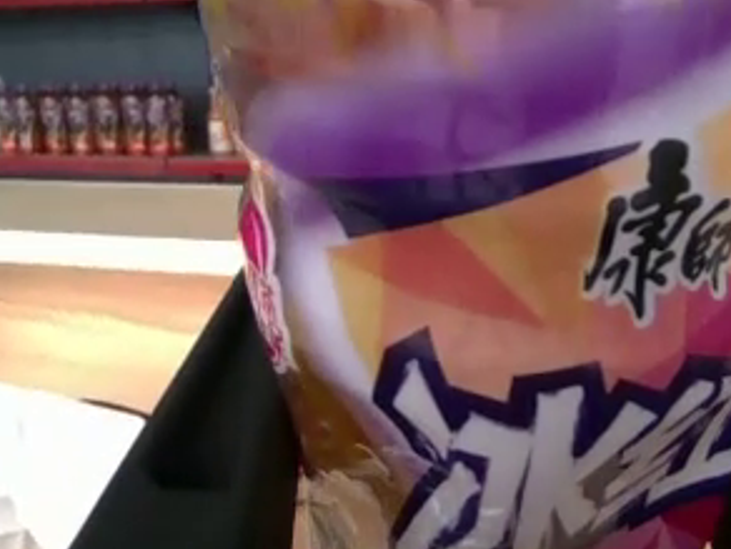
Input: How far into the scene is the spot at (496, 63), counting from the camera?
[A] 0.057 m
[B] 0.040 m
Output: A
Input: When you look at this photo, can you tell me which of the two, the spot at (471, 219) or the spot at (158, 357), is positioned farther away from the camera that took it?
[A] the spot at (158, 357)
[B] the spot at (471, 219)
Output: A
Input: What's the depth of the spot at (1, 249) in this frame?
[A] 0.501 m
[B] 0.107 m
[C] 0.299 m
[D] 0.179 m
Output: A
